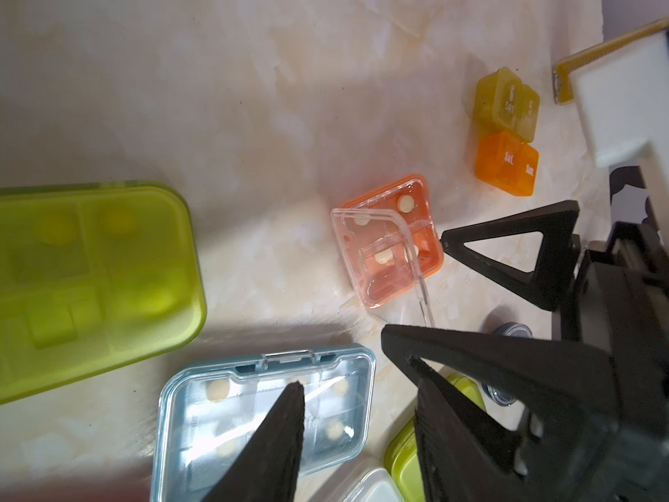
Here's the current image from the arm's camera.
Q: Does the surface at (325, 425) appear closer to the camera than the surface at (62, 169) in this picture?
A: No.
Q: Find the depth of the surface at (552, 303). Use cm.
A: 17.5 centimetres.
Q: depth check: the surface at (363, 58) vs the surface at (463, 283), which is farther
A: The surface at (463, 283).
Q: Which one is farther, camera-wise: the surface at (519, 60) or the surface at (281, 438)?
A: The surface at (519, 60).
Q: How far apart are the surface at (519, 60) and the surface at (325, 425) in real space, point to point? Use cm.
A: 34.2 centimetres.
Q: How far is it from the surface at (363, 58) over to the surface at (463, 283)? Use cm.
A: 18.8 centimetres.
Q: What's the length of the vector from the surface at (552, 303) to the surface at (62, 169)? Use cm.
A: 26.9 centimetres.
